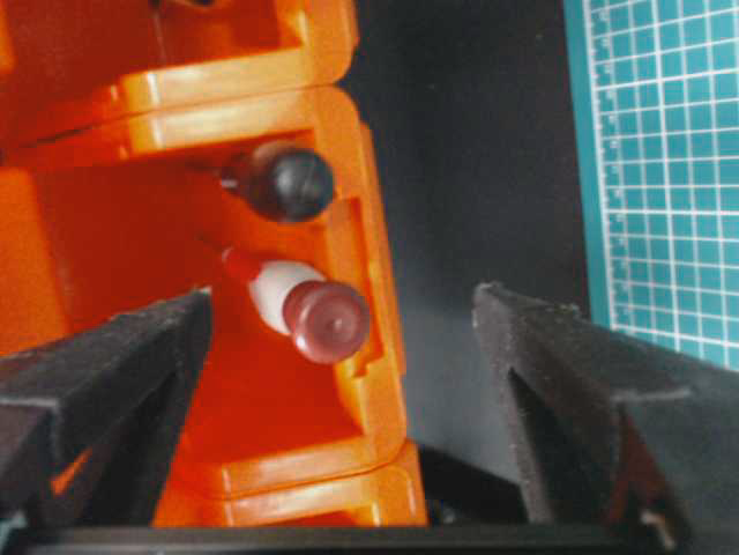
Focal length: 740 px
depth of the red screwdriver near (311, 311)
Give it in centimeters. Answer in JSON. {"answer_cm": 16.7}
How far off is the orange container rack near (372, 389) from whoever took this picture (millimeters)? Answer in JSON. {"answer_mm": 204}
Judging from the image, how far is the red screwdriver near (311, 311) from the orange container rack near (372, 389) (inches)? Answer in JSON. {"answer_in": 1.8}
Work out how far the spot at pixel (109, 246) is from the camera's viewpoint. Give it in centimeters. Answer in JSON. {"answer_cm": 31.7}
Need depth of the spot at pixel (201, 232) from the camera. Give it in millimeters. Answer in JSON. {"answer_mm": 329}
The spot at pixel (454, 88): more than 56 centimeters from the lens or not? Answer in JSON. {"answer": false}
